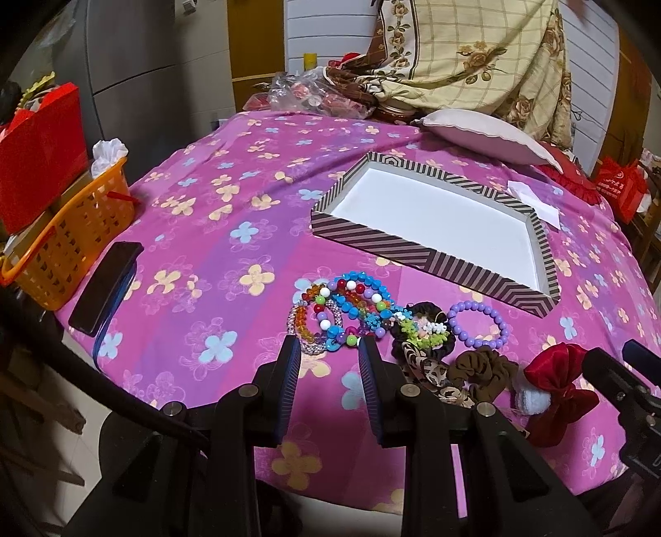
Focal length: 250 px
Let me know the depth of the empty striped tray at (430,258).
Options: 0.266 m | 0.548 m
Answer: 0.266 m
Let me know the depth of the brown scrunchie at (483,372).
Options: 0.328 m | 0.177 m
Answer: 0.177 m
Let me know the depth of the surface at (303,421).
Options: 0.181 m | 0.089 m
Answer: 0.181 m
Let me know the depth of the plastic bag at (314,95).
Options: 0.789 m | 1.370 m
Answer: 0.789 m
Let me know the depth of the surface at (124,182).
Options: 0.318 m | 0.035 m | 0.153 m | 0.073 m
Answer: 0.318 m
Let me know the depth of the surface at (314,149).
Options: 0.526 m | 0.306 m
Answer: 0.526 m
